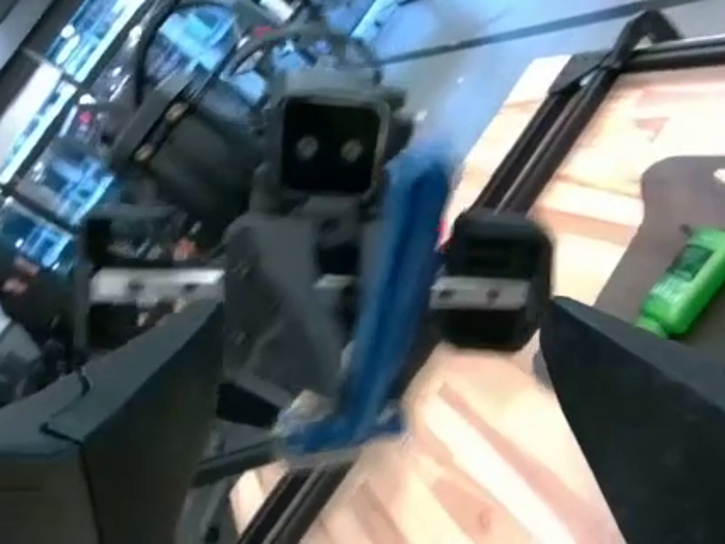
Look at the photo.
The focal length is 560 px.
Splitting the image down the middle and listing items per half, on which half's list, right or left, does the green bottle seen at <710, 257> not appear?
left
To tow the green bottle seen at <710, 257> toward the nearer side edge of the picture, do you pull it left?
no
